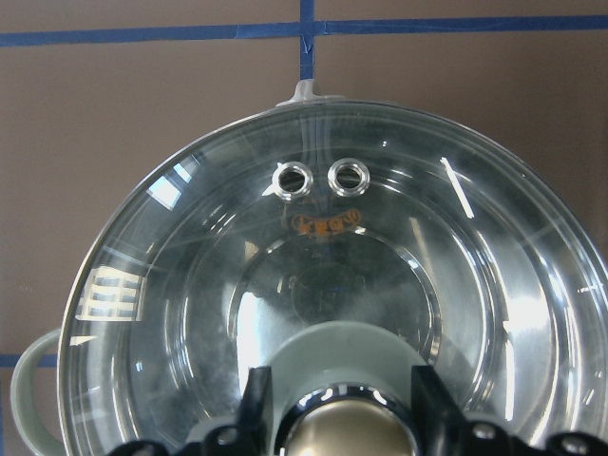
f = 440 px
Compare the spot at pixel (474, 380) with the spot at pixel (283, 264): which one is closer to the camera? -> spot at pixel (474, 380)
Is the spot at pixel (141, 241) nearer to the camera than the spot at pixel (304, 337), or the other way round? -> spot at pixel (304, 337)
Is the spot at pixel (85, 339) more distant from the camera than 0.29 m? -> No.
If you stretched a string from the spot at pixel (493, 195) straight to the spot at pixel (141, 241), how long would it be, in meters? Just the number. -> 0.16
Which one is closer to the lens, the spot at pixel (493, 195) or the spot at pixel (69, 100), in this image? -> spot at pixel (493, 195)
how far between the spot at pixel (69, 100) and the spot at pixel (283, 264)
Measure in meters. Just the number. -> 0.20
